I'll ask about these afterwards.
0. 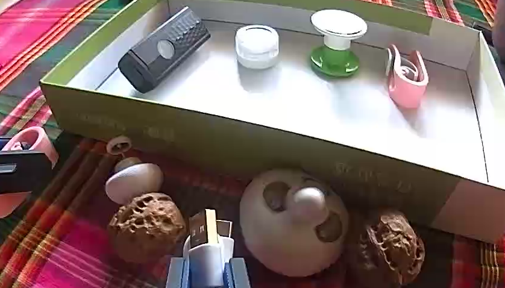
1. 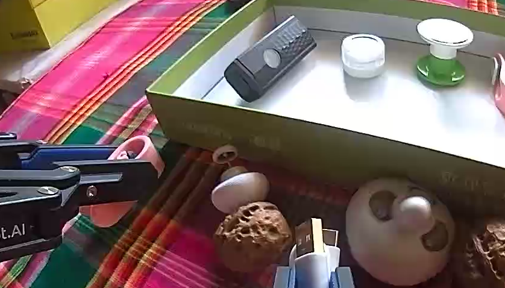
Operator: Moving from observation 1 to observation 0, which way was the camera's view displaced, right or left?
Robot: right
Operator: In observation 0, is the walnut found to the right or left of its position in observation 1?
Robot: left
